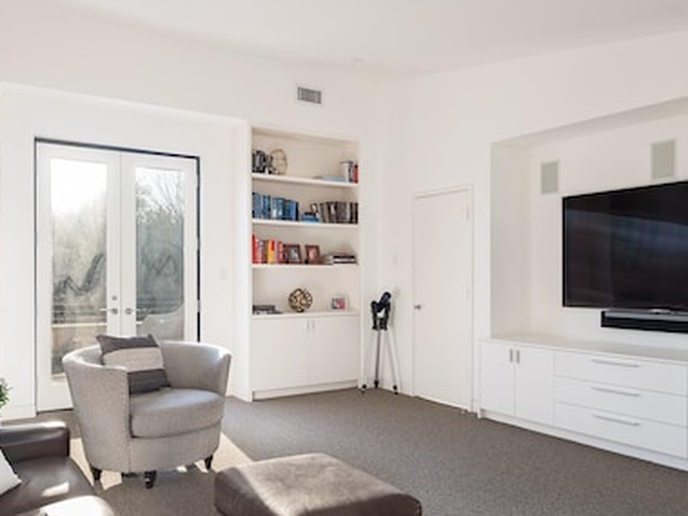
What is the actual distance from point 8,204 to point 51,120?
0.84 meters

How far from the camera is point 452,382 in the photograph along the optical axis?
18.6 feet

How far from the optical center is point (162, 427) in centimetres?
336

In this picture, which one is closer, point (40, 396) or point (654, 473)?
point (654, 473)

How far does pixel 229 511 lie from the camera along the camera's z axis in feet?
7.45

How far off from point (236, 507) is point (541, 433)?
3207mm

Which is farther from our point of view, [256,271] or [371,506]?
[256,271]

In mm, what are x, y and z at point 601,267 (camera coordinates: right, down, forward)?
(2002, 85, 4786)

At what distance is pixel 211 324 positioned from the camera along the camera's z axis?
19.5ft

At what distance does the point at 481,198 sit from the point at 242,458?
9.89ft

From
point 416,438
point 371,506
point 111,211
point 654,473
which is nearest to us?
point 371,506

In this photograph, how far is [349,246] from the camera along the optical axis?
6.74 m

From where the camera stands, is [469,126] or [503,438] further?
[469,126]

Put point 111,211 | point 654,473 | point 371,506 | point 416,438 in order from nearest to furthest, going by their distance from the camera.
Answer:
point 371,506, point 654,473, point 416,438, point 111,211

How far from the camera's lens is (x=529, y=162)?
18.3 ft

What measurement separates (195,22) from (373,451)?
11.7 ft

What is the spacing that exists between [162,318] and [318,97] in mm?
2691

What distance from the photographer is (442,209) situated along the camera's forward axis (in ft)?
19.2

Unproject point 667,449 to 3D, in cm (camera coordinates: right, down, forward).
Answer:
(208, 124, 391)

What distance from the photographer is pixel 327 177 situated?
6.75m

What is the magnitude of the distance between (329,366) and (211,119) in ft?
8.89

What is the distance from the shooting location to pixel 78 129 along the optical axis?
531 cm

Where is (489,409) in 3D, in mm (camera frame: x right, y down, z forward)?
(1225, 1287, 5097)
